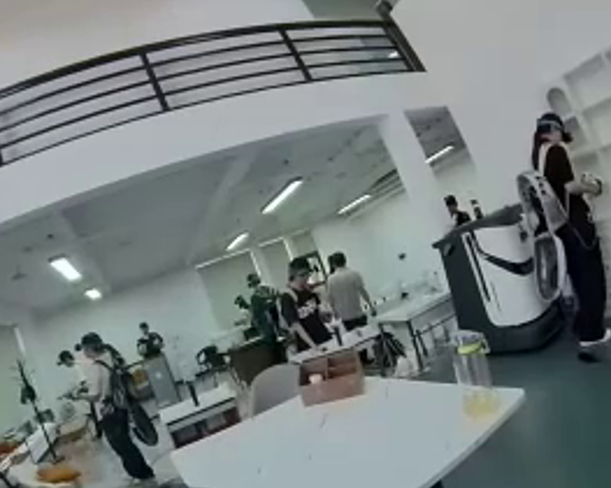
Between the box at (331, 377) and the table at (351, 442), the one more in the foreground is the table.
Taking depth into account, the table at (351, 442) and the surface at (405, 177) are 3.4 m apart.
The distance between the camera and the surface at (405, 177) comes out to 3.8 m.
